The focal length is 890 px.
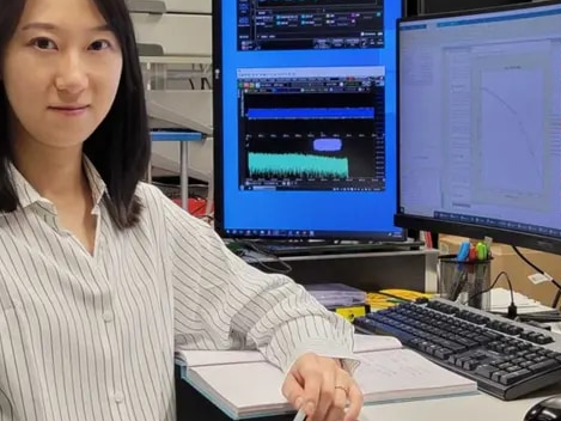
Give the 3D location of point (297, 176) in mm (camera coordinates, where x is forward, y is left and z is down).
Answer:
(1715, -31, -66)

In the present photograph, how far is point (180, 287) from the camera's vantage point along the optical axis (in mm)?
1254

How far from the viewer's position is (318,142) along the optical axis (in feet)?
5.58

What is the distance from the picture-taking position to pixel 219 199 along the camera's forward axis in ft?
5.73

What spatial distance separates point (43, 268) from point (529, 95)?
2.39 feet

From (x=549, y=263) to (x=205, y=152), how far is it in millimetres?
1788

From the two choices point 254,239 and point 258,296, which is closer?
point 258,296

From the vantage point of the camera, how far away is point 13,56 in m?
1.02

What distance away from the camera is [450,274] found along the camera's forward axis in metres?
1.53

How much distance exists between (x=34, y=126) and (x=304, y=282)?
0.77 meters

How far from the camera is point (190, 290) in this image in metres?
1.26

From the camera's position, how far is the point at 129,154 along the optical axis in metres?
1.20

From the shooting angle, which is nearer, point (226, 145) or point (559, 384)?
point (559, 384)

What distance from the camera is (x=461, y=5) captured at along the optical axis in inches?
146

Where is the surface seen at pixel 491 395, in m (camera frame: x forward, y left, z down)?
(1.06, -0.24, 0.21)

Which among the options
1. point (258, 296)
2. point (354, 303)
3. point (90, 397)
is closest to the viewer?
point (90, 397)

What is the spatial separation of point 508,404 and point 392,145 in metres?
0.73

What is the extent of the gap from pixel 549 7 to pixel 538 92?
120 millimetres

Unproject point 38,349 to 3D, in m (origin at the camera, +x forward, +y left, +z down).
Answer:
(1.01, 0.28, 0.16)

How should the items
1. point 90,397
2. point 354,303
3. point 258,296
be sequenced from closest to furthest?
point 90,397 → point 258,296 → point 354,303

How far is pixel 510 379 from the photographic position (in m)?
1.05

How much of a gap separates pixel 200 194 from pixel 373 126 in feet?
1.97
